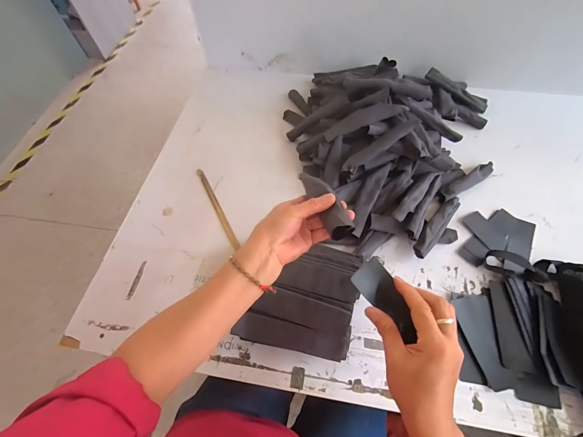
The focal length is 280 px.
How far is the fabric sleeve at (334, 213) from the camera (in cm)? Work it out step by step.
Edge pixels: (304, 172), (343, 238)
Real span ≈ 10.8 cm
Span in pixels = √((343 - 304)² + (238 - 172)²) = 77 px
Depth = focal length × real span / span in pixels = 280 × 10.8 / 77 = 39.3 cm
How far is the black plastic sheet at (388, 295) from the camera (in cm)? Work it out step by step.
Edge pixels: (358, 269), (417, 340)
Real span ≈ 11.0 cm
Span in pixels = √((417 - 358)² + (340 - 269)²) = 92 px
Depth = focal length × real span / span in pixels = 280 × 11.0 / 92 = 33.5 cm
